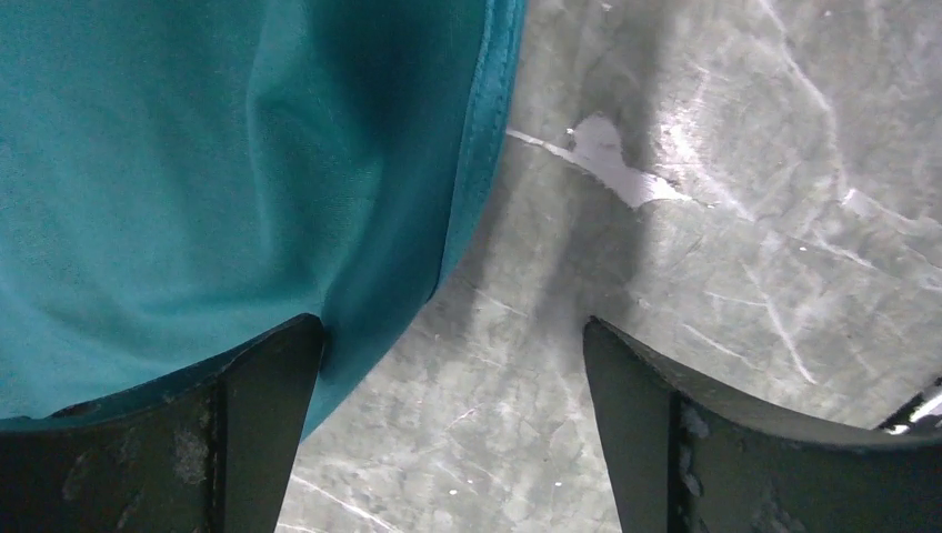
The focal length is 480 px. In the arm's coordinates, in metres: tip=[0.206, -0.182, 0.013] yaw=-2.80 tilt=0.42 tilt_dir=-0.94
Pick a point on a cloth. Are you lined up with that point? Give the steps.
Cloth: at (250, 141)
Where the gripper would land: (453, 314)
Offset right in the picture ≈ -0.056 m
Offset up in the picture ≈ 0.054 m
Picture right, in the arm's axes = (cos(yaw), sin(yaw)) = (cos(-2.80), sin(-2.80)) = (-0.942, -0.335)
Picture up, in the arm's axes = (-sin(yaw), cos(yaw)) = (0.335, -0.942)
Move = offset right × picture right + offset up × picture up = -0.056 × (-0.942, -0.335) + 0.054 × (0.335, -0.942) = (0.071, -0.032) m
Goal = tip + move = (0.206, -0.182) + (0.071, -0.032) = (0.277, -0.214) m
Length of the move = √(0.071² + (-0.032)²) = 0.078 m
Lined up (within 0.02 m)? 0.078 ≥ 0.02, so no
